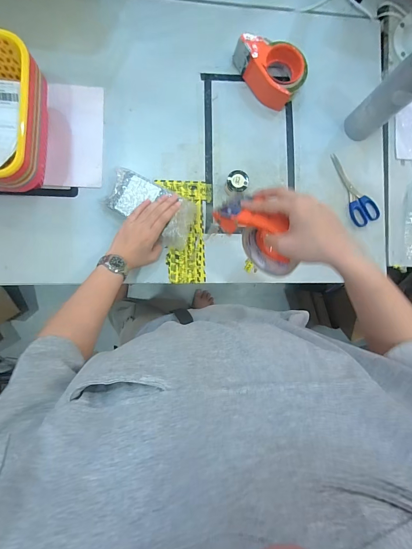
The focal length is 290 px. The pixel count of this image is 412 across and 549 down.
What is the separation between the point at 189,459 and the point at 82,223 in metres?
0.521

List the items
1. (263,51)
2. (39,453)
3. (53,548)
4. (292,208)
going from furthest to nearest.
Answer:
1. (263,51)
2. (292,208)
3. (39,453)
4. (53,548)

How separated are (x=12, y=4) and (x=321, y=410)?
0.883 m

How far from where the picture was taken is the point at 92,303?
0.432m

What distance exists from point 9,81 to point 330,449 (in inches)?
27.11

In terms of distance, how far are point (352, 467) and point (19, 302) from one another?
1365mm

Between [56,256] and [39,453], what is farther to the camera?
[56,256]

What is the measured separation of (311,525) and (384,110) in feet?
2.162

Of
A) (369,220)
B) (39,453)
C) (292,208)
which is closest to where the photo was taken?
(39,453)

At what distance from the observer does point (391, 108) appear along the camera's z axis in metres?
0.535

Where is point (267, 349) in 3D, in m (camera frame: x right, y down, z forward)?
(0.057, 0.070, 0.266)

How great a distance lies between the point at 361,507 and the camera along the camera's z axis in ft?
0.491

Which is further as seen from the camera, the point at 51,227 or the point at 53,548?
the point at 51,227

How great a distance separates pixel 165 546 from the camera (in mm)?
143

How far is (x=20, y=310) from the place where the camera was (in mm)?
1223

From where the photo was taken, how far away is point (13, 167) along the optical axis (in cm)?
43.8

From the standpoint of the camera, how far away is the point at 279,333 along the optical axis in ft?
0.985

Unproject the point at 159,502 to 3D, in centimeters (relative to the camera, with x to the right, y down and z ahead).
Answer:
(-2.7, 13.1, 16.4)

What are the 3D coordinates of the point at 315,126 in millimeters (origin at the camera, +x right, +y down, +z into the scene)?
(242, -326, 639)

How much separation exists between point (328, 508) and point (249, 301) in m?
1.201

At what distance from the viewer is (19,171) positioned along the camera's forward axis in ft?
1.473

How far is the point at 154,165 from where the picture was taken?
603 millimetres

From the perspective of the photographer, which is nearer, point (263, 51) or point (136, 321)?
point (263, 51)
